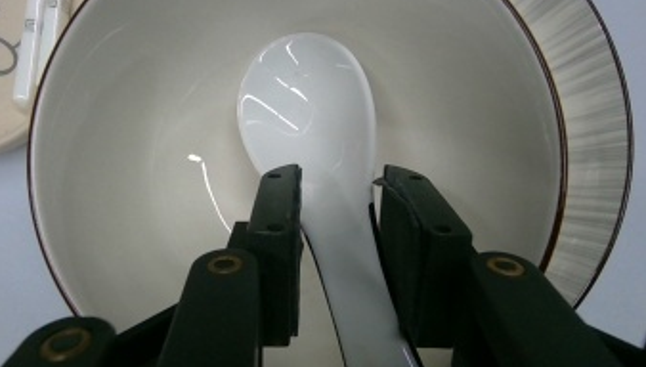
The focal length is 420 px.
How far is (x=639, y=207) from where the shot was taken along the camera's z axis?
0.171 meters

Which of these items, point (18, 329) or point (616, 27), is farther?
point (616, 27)

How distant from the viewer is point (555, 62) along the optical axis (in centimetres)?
15.3

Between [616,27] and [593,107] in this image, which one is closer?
[593,107]

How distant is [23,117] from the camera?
0.507 ft

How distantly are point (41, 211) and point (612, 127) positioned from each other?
0.550 feet

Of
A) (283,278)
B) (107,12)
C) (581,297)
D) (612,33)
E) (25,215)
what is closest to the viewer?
(283,278)

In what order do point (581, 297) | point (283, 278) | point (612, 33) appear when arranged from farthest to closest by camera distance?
point (612, 33), point (581, 297), point (283, 278)

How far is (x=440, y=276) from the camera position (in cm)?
7.6

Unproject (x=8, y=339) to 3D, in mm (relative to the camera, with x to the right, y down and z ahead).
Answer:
(-114, 57, 145)

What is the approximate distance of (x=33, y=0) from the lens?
159mm

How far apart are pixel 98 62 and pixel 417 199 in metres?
0.083

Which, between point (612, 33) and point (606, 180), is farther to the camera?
point (612, 33)

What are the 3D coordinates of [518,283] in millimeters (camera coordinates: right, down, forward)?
(31, 16, 67)

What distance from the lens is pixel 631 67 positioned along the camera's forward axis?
180mm

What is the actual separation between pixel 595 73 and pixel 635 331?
0.100 metres

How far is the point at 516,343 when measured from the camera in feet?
0.180

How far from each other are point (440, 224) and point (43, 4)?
0.174 m

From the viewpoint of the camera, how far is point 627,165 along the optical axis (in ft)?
0.445

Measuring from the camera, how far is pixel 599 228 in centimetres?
13.5

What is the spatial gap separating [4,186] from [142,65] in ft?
0.288

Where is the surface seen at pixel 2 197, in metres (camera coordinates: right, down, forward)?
(-0.122, 0.005, 0.152)

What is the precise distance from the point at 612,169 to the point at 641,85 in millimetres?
68
